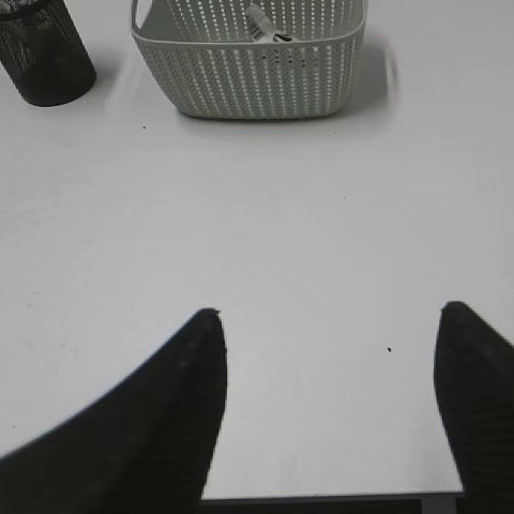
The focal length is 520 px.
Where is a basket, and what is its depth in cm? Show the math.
Pixel: (250, 80)
Opposite edges: (145, 60), (354, 60)
Apparent span = 354 - 145 = 209 px
Physical span ≈ 18.1 cm
Depth = focal length · physical span / apparent span = 520 · 18.1 / 209 = 45.0 cm
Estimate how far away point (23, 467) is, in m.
0.064
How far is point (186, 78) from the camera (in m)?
0.461
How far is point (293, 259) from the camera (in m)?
0.404
